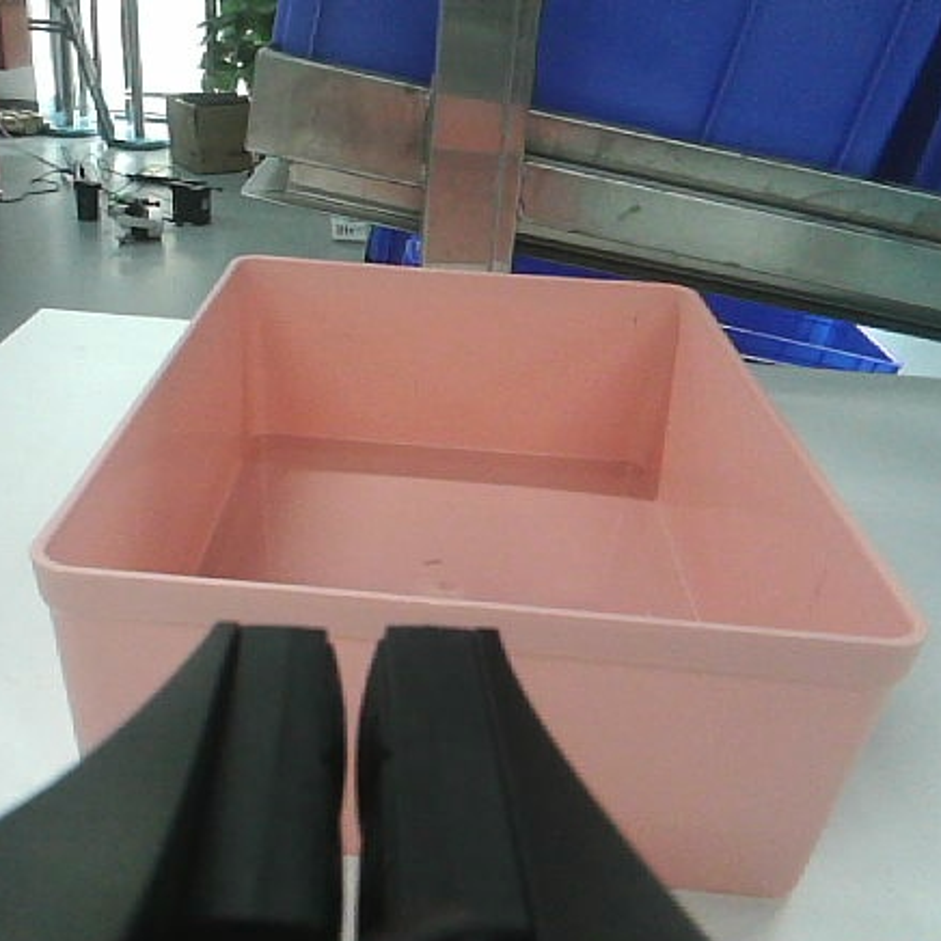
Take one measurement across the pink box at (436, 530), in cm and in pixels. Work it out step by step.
Physical span ≈ 23.8 cm
Opposite edges: (101, 452), (921, 644)
Span in pixels = √((921 - 101)² + (644 - 452)²) = 842 px
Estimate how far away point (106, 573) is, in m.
0.282
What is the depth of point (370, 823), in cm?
8.8
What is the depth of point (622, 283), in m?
0.526
